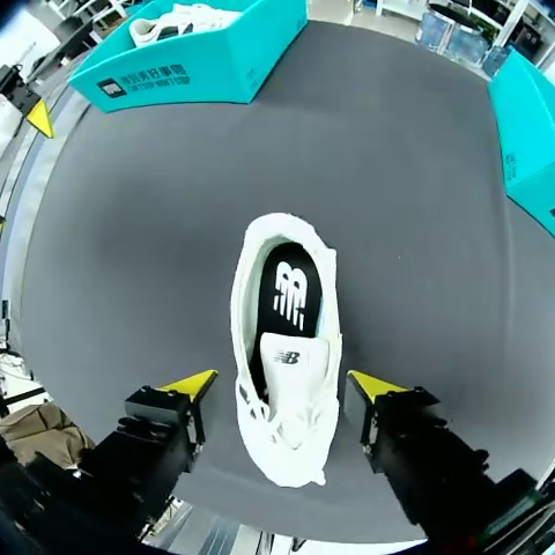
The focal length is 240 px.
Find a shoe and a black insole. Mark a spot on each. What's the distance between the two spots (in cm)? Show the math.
Shoe: pixel (285, 326), depth ≈ 21.4 cm
Black insole: pixel (290, 289), depth ≈ 21.1 cm
Difference across the image ≈ 3.3 cm
Depth difference = 21.4 − 21.1 = 0.3 cm
Distance = √(difference across the image² + depth difference²) = √(3.3² + 0.3²) = 3.3 cm
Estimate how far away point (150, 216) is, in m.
0.284
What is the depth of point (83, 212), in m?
0.304
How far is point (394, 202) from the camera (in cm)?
25.1
